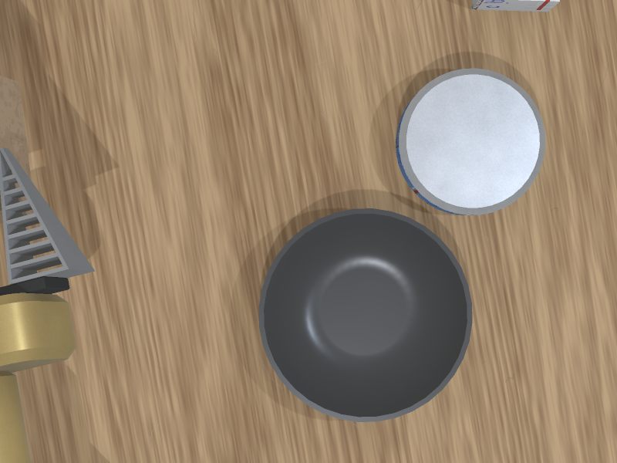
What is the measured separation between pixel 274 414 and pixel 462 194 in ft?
0.575

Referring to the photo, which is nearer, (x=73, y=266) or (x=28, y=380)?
(x=73, y=266)

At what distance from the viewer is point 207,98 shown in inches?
30.22

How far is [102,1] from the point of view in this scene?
2.517 feet

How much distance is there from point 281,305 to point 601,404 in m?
0.203

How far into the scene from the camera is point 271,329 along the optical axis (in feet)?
2.443

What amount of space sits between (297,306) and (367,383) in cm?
6.2

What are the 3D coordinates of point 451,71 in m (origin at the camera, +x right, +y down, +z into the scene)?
(0.083, -0.093, 0.736)

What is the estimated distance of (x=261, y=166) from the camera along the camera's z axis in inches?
30.23

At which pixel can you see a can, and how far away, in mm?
(470, 142), 733 mm

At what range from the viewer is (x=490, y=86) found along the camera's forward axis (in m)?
0.733

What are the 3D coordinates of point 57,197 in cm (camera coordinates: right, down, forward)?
(-15.2, -2.1, 76.8)

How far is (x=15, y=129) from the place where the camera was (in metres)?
0.657

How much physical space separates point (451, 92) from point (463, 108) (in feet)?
0.038

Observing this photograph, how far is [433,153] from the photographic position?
73.3 centimetres

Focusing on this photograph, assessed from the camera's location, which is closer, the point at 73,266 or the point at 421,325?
the point at 73,266

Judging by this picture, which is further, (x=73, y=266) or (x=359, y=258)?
(x=359, y=258)

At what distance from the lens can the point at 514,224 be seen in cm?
76.8
